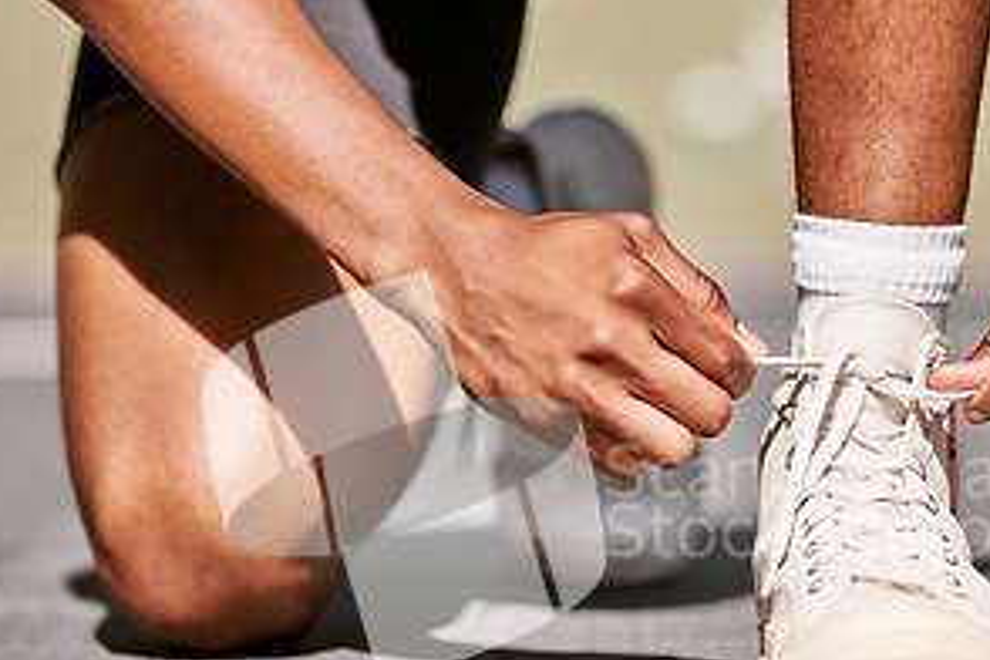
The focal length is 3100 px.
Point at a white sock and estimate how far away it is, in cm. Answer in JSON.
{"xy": [873, 264], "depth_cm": 127.2}
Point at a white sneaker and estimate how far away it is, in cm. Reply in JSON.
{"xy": [873, 540], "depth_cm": 123.2}
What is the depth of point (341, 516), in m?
1.49
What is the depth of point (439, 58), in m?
1.58
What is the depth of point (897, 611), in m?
1.18
